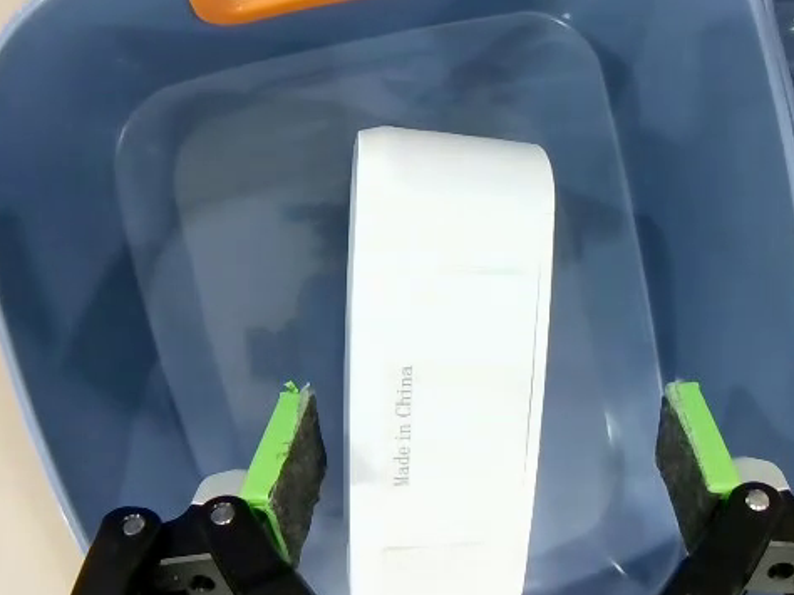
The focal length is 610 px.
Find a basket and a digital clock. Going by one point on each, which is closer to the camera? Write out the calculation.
Basket: pixel (81, 193), depth ≈ 16.0 cm
Digital clock: pixel (449, 327), depth ≈ 13.5 cm
Comparison: 13.5 < 16.0
Answer: digital clock
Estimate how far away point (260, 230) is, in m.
0.201
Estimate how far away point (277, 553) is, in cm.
8.2
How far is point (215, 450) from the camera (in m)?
0.199
